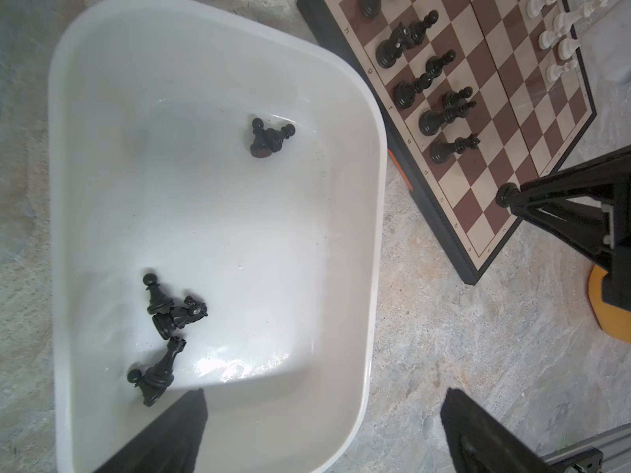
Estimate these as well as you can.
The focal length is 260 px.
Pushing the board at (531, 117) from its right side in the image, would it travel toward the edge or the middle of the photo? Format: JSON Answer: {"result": "the middle"}
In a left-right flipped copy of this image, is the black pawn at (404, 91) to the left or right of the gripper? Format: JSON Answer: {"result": "left"}
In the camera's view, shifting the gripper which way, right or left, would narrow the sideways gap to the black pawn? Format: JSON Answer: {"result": "right"}
